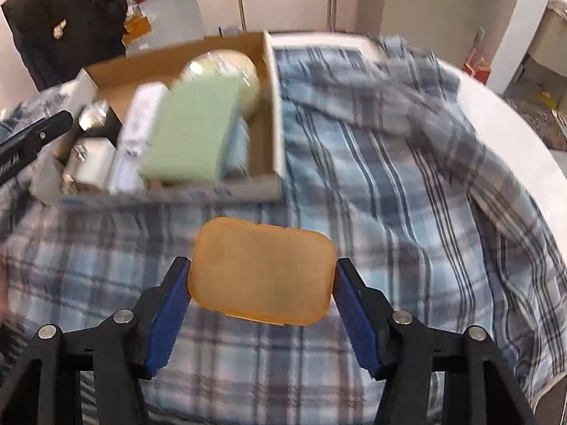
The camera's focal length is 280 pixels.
Weighing the blue plaid cloth against the box for camera distance, the nearer is the blue plaid cloth.
Along the camera's viewing axis, the orange plastic case is 10.8 centimeters out.
Measured end to end, the orange plastic case is approximately 5.9 centimeters.
Straight-line distance, the box at <116, 78> to the blue plaid cloth at <389, 172>: 33.4 centimeters.
